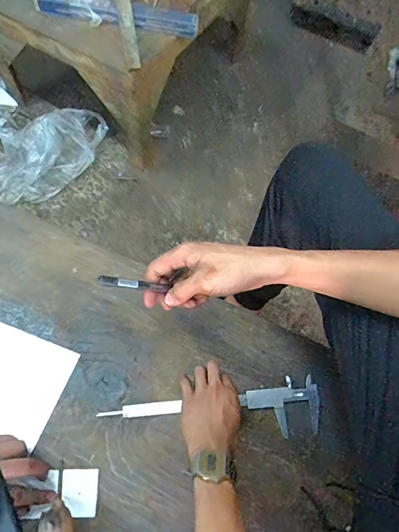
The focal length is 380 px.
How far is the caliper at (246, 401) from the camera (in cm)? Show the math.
Edges: (98, 416), (315, 384)
Real size ≈ 31.3 cm
Size in pixels = sqrt((315 - 98)^2 + (416 - 384)^2) = 219 px
Distance from the camera = focal length * real size / size in pixels = 380 * 31.3 / 219 = 54.3 cm
